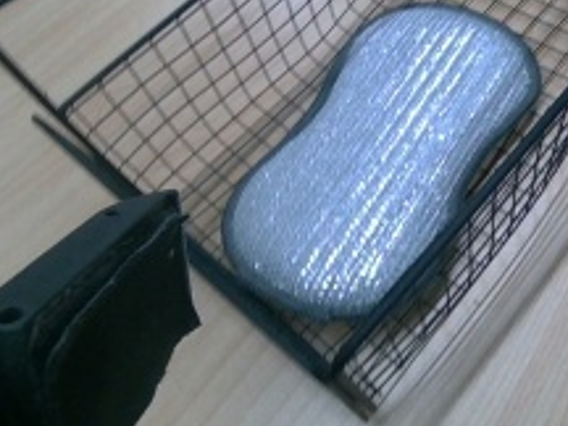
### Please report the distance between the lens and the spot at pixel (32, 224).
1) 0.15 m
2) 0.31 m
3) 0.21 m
2

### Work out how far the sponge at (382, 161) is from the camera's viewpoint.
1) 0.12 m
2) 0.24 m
2

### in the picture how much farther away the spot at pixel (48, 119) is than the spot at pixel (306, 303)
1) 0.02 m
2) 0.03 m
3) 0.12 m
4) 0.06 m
3

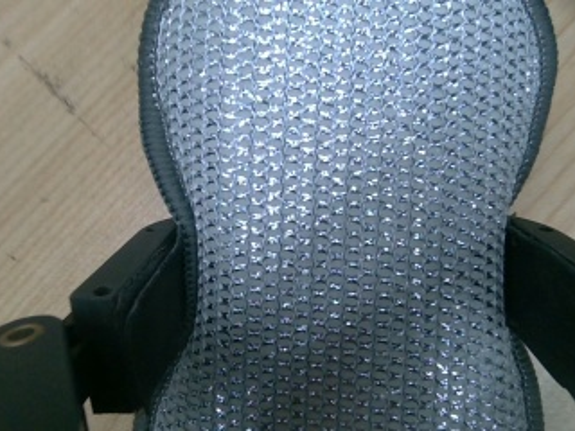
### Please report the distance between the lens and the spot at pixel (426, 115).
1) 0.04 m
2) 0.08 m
2

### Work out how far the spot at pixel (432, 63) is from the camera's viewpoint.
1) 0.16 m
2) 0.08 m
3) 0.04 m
2

